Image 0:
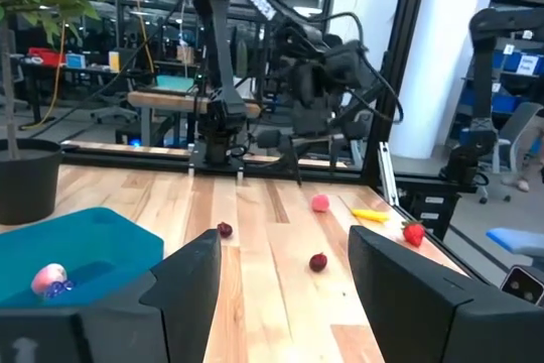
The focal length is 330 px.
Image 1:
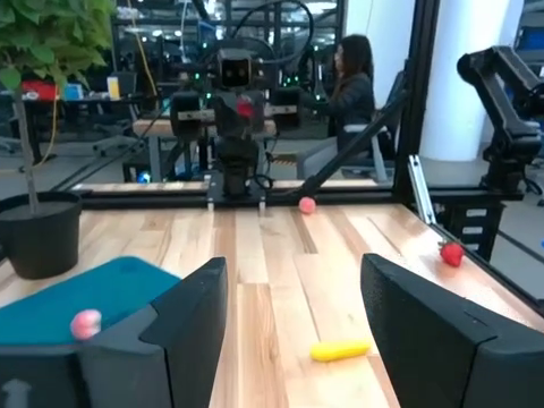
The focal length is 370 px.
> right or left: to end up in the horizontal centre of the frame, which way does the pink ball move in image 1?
right
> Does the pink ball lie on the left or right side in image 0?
left
